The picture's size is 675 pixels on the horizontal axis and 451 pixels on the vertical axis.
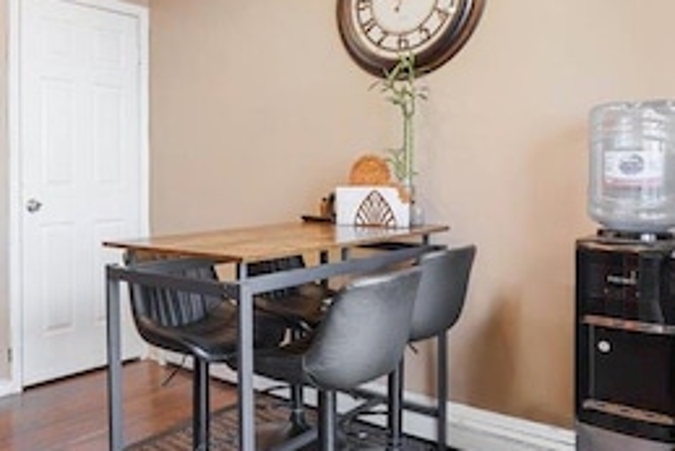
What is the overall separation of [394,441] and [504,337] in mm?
612

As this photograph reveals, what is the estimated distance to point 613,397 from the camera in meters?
2.26

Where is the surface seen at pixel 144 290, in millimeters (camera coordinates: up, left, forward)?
(-219, 681, 2243)

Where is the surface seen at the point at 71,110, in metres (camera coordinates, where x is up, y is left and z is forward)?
(0.67, 1.55, 3.61)

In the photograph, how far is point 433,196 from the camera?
3.01m

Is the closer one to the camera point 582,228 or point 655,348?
point 655,348

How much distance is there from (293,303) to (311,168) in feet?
3.38

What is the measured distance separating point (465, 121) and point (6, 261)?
94.4 inches

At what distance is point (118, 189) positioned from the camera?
392 cm

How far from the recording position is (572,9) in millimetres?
2606

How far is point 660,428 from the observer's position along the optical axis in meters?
2.18

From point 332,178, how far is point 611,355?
1.51 meters

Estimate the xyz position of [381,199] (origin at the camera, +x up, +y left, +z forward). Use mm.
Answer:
(116, -151, 2729)

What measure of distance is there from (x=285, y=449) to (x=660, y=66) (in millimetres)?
1863

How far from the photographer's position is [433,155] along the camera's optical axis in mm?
2995

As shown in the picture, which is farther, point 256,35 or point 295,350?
point 256,35

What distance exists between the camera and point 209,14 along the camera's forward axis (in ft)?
12.1

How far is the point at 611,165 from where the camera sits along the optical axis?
7.63ft

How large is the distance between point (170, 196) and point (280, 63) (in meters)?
1.13

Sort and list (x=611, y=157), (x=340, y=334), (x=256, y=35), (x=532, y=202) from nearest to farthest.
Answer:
1. (x=340, y=334)
2. (x=611, y=157)
3. (x=532, y=202)
4. (x=256, y=35)

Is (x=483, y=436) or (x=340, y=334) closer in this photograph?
(x=340, y=334)

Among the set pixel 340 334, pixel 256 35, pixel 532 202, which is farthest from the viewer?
pixel 256 35

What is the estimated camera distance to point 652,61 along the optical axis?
247 cm
